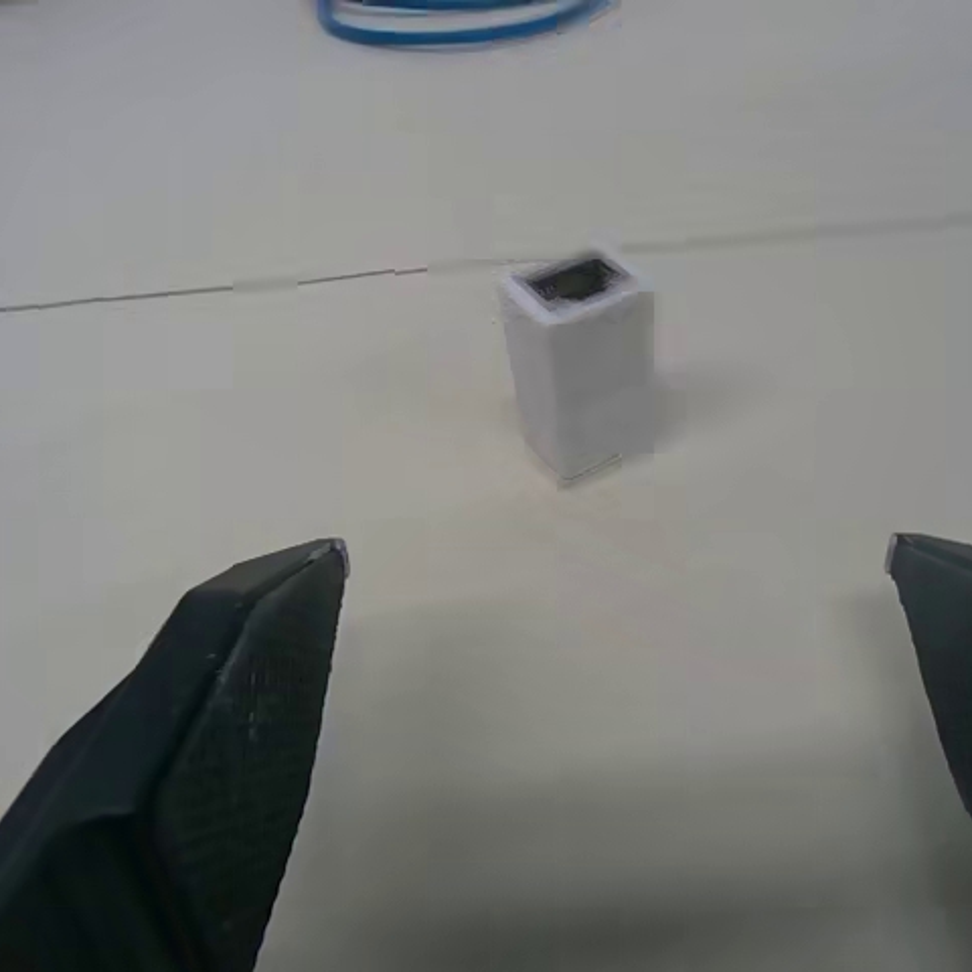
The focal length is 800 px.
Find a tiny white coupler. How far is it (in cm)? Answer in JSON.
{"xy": [582, 312], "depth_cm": 12.4}
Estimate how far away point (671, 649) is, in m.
0.12
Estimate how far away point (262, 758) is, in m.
0.07
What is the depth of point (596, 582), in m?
0.13
